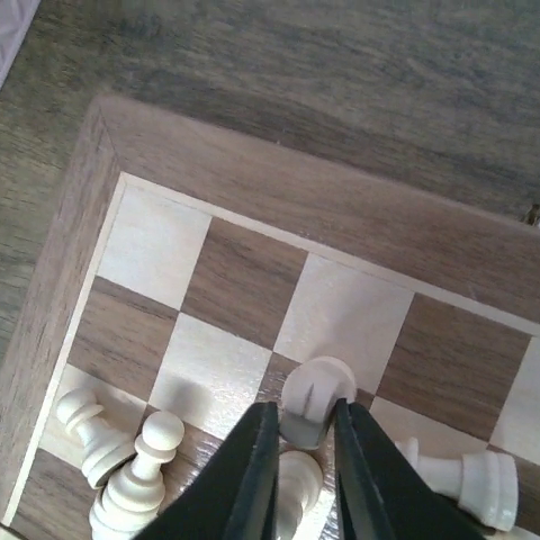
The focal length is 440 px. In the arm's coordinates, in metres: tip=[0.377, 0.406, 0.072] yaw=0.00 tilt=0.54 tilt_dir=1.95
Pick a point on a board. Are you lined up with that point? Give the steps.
Board: at (199, 300)
Where the gripper would land: (305, 428)
Gap right in the image ≈ -0.038 m
Gap up in the image ≈ 0.027 m
Image right, in the arm's axes = (cos(yaw), sin(yaw)) = (cos(0.00), sin(0.00)) = (1.000, 0.000)
Image up, in the arm's axes = (-sin(yaw), cos(yaw)) = (0.000, 1.000)
Move = gap right × image right + gap up × image up = -0.038 × (1.000, 0.000) + 0.027 × (0.000, 1.000) = (-0.038, 0.027) m
Target = tip + move = (0.377, 0.406) + (-0.038, 0.027) = (0.339, 0.433) m
Distance to move = √((-0.038)² + 0.027²) = 0.047 m
Lined up (within 0.02 m)? 0.047 ≥ 0.02, so no
